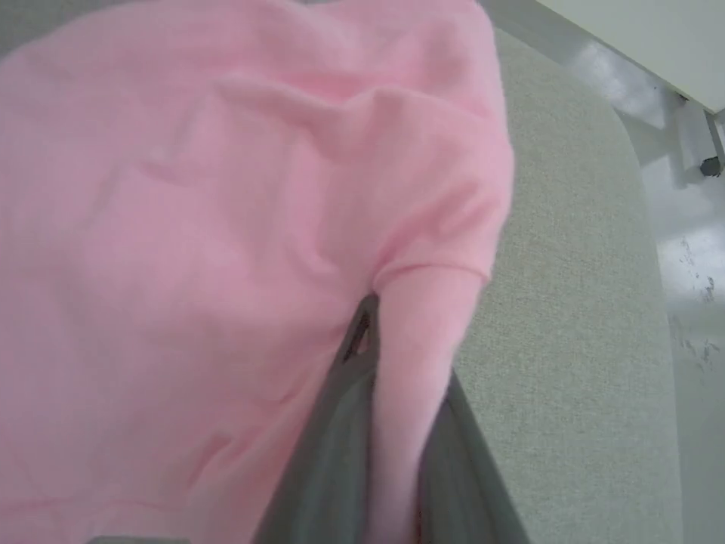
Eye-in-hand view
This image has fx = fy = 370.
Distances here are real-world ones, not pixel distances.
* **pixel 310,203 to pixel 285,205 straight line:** 0.8 centimeters
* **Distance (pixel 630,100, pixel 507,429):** 125.8 centimeters
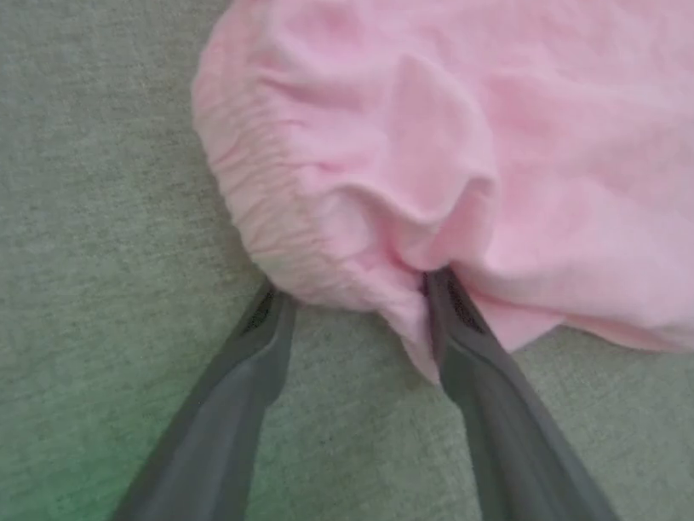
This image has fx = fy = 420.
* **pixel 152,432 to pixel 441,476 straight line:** 6.7 centimeters
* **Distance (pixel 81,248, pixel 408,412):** 8.3 centimeters
